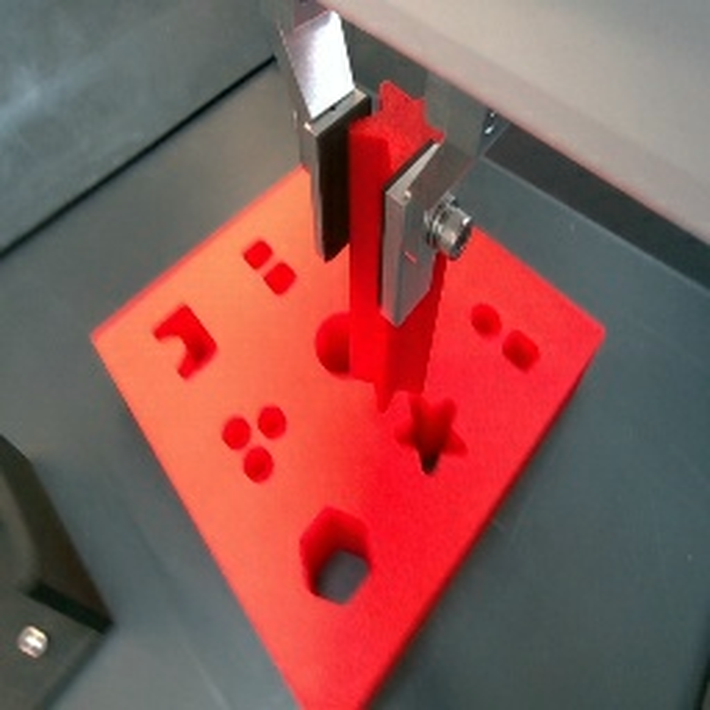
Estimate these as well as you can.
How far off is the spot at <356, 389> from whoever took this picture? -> 25 centimeters
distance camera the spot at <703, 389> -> 29 centimeters
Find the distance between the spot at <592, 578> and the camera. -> 24 centimeters
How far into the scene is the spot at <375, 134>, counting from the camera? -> 13 centimeters
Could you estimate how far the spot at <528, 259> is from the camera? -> 35 centimeters
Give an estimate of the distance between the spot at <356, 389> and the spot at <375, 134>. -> 13 centimeters
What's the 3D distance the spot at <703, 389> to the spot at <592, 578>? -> 14 centimeters
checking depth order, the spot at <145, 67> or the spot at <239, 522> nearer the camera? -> the spot at <239, 522>
